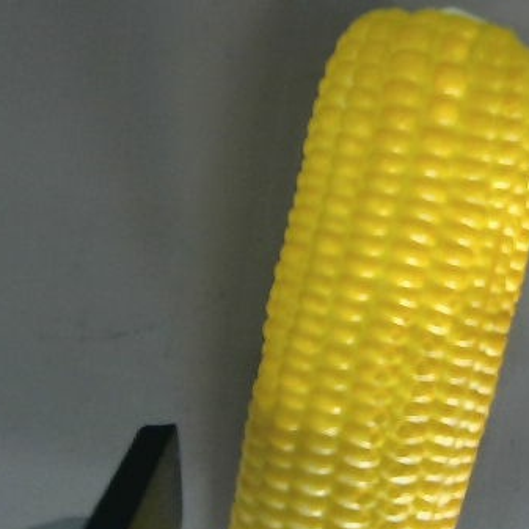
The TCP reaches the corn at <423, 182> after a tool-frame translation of 0.003 m to the right, 0.059 m up and 0.021 m back.
